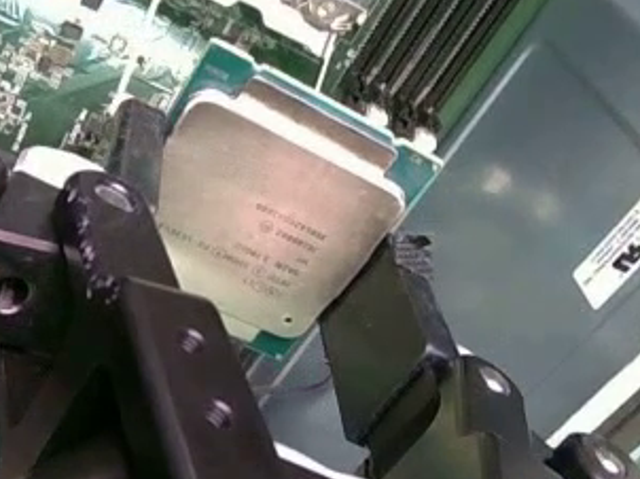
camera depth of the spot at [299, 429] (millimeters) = 338
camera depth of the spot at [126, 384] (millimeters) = 80
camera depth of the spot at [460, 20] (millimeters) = 295
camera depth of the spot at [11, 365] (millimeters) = 105
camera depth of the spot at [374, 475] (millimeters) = 128
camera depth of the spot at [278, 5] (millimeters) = 278
